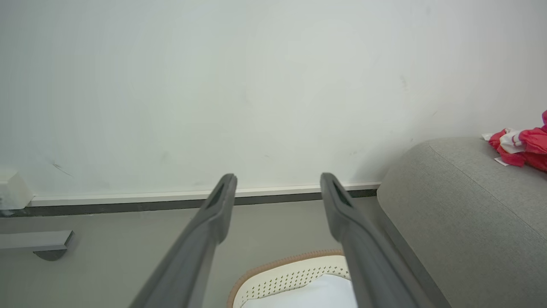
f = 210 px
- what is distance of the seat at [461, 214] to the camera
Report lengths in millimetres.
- 412 millimetres
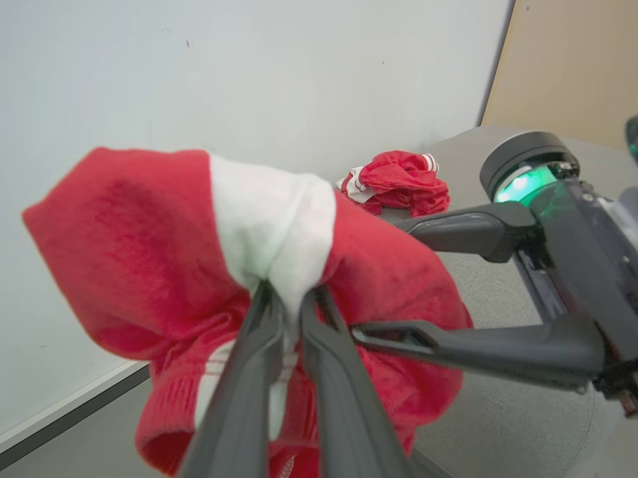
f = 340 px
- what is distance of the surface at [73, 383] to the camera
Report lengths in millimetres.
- 540 millimetres
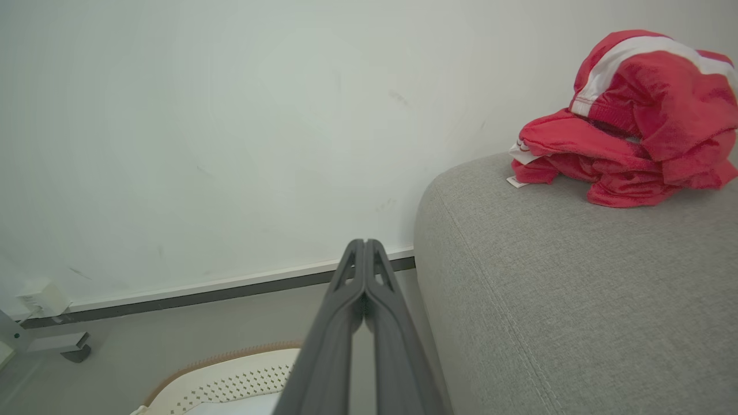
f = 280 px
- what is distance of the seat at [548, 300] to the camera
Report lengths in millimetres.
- 228 millimetres
